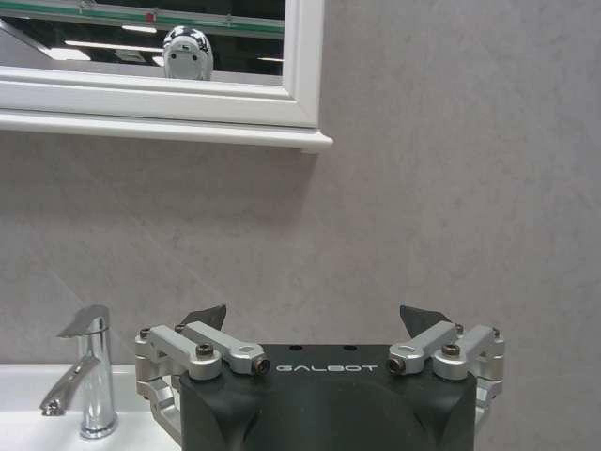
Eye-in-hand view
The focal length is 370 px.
the camera and the spot at x=300, y=74 less than 10 inches apart?
=> no
The spot at x=208, y=295 is how far from the camera? Roughly is fine.
=> approx. 23 inches
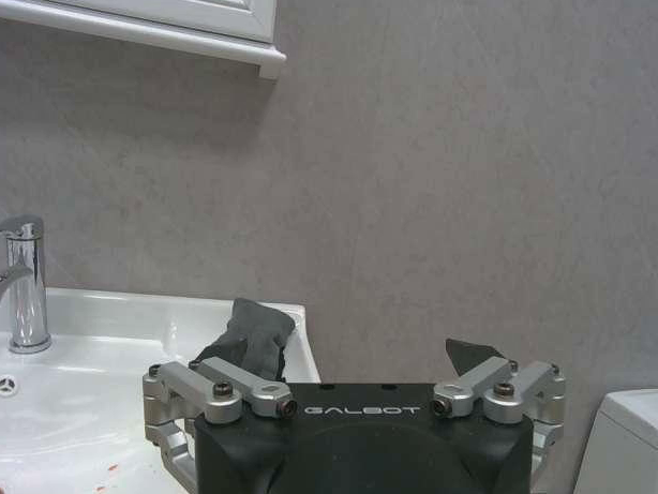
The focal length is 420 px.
the camera and the spot at x=317, y=76 less than 50 inches apart?
=> yes
The spot at x=608, y=105 is how far from the camera? Roughly is fine.
=> approx. 27 inches
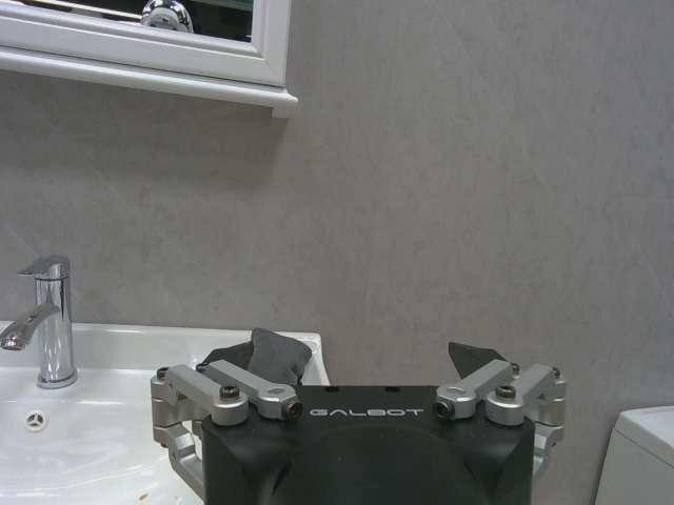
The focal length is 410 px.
the camera and the spot at x=159, y=247 less than 37 inches apart?
=> yes
The spot at x=502, y=202 is how far from the camera? Roughly is fine.
=> approx. 27 inches
